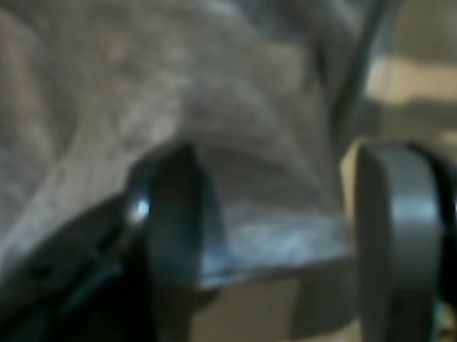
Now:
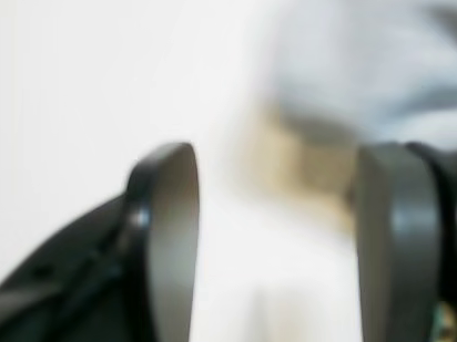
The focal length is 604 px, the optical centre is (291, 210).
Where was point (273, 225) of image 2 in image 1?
out of view
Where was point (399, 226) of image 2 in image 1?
moved
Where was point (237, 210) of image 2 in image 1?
out of view
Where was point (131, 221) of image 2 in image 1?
on the gripper
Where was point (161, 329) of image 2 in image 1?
on the gripper
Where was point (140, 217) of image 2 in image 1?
on the gripper
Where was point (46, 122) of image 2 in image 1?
out of view
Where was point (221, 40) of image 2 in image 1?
out of view
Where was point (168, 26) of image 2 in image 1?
out of view
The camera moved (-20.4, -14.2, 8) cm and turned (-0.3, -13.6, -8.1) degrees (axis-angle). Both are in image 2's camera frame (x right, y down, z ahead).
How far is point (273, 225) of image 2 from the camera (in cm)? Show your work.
Match in image 1: out of view, so can't triangulate
Estimated depth ≈ 16.5 cm
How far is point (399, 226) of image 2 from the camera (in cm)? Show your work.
Match in image 1: it moved, so can't triangulate
Estimated depth ≈ 8.7 cm
